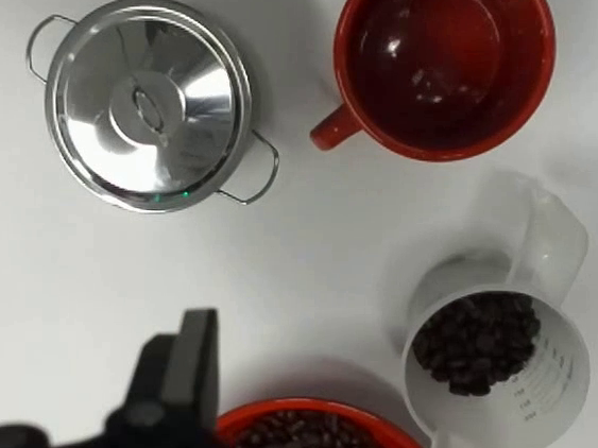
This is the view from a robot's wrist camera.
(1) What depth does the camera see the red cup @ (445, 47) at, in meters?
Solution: 0.418 meters
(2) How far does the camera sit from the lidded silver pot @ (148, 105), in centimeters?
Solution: 37.1 centimeters
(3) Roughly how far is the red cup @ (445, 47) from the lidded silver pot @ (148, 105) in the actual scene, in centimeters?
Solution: 16.1 centimeters
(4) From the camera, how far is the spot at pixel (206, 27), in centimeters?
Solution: 36.3 centimeters
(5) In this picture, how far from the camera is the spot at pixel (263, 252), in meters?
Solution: 0.452 meters
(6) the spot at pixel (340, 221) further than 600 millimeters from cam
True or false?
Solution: false
